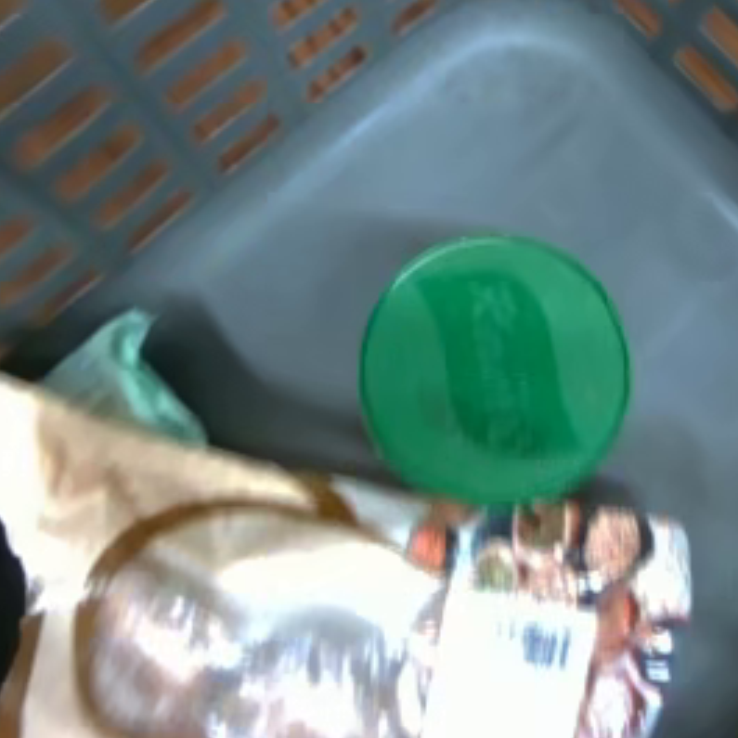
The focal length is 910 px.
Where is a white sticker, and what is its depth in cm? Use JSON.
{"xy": [516, 641], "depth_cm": 24.1}
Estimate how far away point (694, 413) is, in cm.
29.5
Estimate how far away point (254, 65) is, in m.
0.255
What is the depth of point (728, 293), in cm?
30.2
